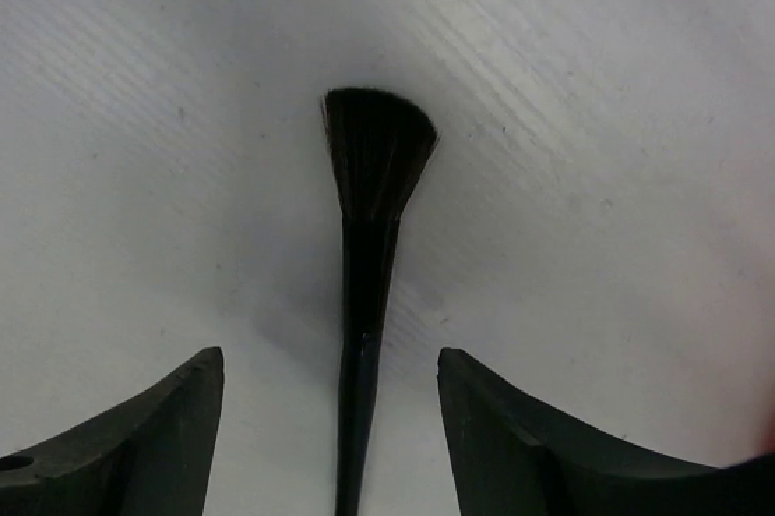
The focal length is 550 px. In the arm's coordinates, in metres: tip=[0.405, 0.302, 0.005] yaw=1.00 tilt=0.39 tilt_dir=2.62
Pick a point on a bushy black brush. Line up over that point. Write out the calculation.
Bushy black brush: pixel (381, 138)
Where the gripper would land: (329, 326)
Offset right in the image ~ 0.014 m
Offset up in the image ~ 0.058 m
Image right, in the arm's axes = (cos(yaw), sin(yaw)) = (cos(1.00), sin(1.00)) = (0.540, 0.841)
Image up, in the arm's axes = (-sin(yaw), cos(yaw)) = (-0.841, 0.540)
Move = offset right * image right + offset up * image up = 0.014 * (0.540, 0.841) + 0.058 * (-0.841, 0.540) = (-0.041, 0.043) m
New position = tip + move = (0.405, 0.302) + (-0.041, 0.043) = (0.364, 0.345) m
Distance to move = sqrt((-0.041)**2 + 0.043**2) = 0.059 m
Lined up to begin with (within 0.02 m)? 0.059 >= 0.02, so no
